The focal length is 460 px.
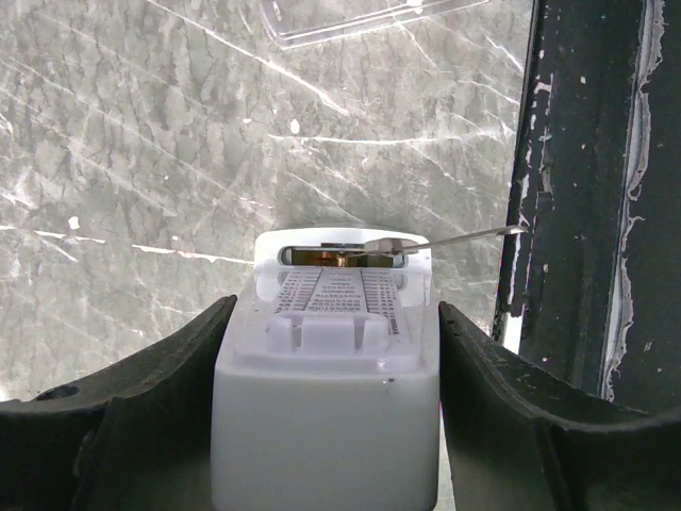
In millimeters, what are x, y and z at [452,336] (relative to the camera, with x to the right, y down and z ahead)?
(29, 21, 116)

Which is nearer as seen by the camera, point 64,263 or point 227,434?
point 227,434

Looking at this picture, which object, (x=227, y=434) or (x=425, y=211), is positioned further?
(x=425, y=211)

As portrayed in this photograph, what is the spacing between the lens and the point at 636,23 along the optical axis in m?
0.273

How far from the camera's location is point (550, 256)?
0.269 meters

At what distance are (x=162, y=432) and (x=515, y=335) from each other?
0.752 ft

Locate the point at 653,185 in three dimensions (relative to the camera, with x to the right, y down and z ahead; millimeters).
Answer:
(189, -42, 266)

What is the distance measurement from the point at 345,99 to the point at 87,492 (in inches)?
9.89

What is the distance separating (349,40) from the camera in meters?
0.279

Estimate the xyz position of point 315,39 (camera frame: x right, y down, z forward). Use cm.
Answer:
(-1.5, -13.1, 28.0)

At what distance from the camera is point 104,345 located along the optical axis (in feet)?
0.896

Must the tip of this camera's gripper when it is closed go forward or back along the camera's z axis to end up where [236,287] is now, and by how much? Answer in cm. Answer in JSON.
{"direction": "forward", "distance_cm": 12.4}

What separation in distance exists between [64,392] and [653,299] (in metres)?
0.297

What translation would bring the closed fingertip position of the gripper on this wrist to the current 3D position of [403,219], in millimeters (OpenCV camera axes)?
(37, -40, 124)

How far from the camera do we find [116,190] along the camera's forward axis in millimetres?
278

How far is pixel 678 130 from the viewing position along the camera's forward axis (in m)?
0.268

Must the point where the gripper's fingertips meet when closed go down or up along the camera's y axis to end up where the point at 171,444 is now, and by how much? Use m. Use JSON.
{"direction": "down", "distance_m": 0.017}

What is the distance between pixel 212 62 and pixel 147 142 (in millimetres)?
62

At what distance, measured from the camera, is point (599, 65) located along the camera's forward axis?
27.3 cm

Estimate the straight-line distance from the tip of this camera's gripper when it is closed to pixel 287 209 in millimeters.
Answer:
137

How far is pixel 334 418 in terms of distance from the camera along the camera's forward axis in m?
0.073

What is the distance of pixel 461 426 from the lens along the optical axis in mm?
109

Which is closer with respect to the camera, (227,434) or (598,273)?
(227,434)

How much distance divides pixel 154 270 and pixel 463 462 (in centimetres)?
22.2

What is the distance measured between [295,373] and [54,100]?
0.287m
